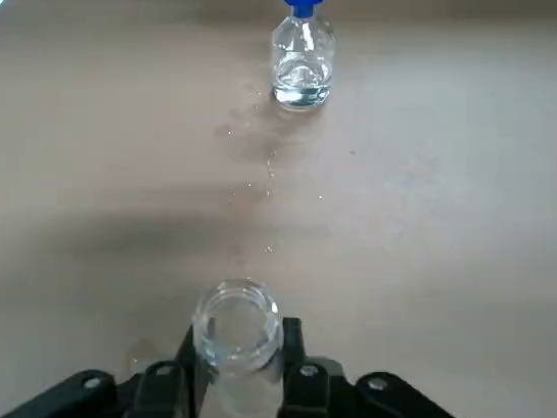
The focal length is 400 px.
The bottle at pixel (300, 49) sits 34.2 cm from the camera.
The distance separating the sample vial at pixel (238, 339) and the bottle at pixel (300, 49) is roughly 27.8 cm.
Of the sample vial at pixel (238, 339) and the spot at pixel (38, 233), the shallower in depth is the sample vial at pixel (238, 339).
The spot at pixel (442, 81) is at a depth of 40.3 cm.
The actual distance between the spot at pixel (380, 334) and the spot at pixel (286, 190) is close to 13.5 cm.
